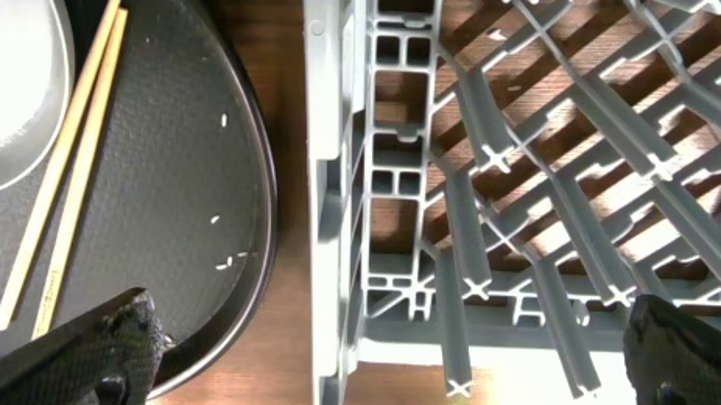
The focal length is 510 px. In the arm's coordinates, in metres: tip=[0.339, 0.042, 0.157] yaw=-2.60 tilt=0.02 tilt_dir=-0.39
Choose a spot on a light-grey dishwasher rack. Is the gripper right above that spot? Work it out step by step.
Light-grey dishwasher rack: pixel (337, 165)
Spot straight below the gripper: (396, 71)
Error right in the image ≈ -0.019 m
Error up in the image ≈ -0.008 m
Image right, in the arm's axes = (cos(yaw), sin(yaw)) = (cos(-2.60), sin(-2.60)) = (-0.857, -0.516)
Image up, in the arm's axes = (-sin(yaw), cos(yaw)) = (0.516, -0.857)
Move = error right * image right + error up * image up = -0.019 * (-0.857, -0.516) + (-0.008) * (0.516, -0.857) = (0.012, 0.017) m
Goal = tip + move = (0.339, 0.042) + (0.012, 0.017) = (0.351, 0.059) m
Distance to move = sqrt(0.012^2 + 0.017^2) = 0.021 m
Lined up (within 0.02 m)? 0.021 >= 0.02, so no
